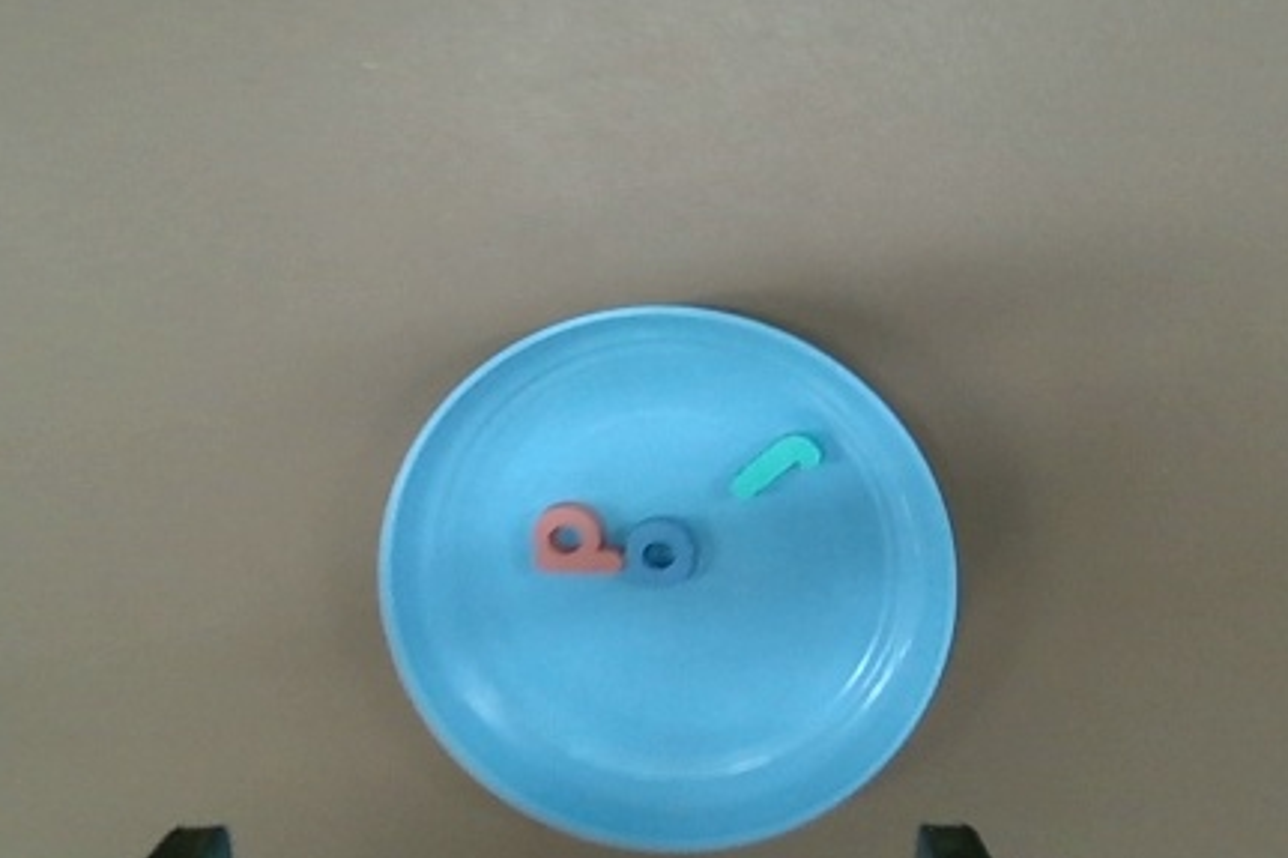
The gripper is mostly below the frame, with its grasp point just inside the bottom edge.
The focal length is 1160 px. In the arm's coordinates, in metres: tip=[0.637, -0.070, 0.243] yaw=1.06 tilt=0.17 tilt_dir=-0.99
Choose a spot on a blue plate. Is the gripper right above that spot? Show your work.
Blue plate: pixel (706, 713)
Where the gripper would land: (677, 426)
Gap right in the image: about 0.010 m
Gap up in the image: about -0.107 m
Image right, in the arm's axes = (cos(yaw), sin(yaw)) = (cos(1.06), sin(1.06)) = (0.489, 0.872)
Image up, in the arm's axes = (-sin(yaw), cos(yaw)) = (-0.872, 0.489)
Move = gap right * image right + gap up * image up = 0.010 * (0.489, 0.872) + (-0.107) * (-0.872, 0.489) = (0.098, -0.044) m
New position = tip + move = (0.637, -0.070) + (0.098, -0.044) = (0.735, -0.114) m
Length of the move = sqrt(0.098^2 + (-0.044)^2) = 0.107 m
Lined up (within 0.02 m)? 0.107 >= 0.02, so no
